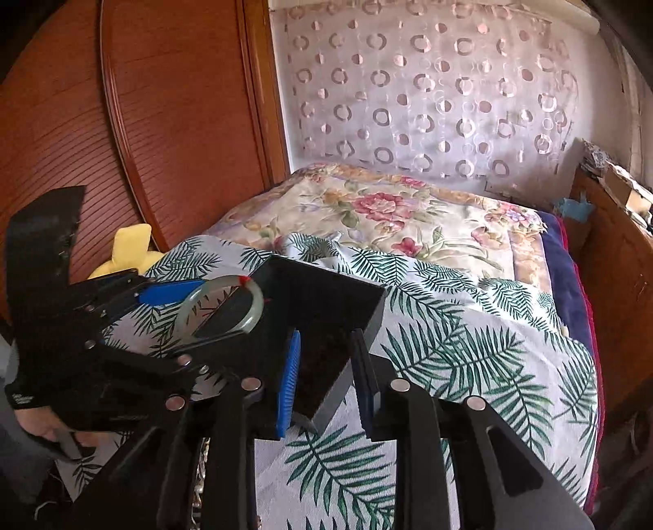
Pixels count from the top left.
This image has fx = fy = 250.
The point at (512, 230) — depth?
841 mm
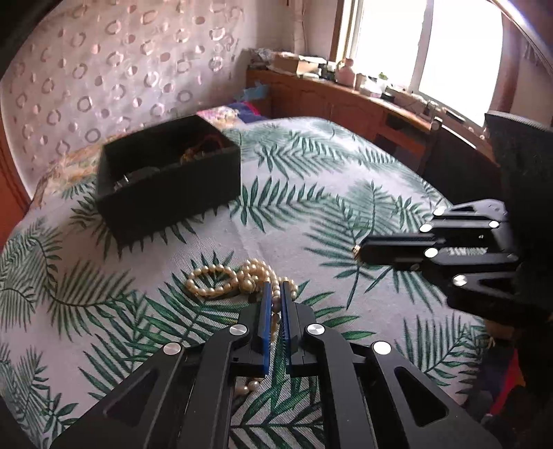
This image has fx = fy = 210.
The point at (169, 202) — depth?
159 mm
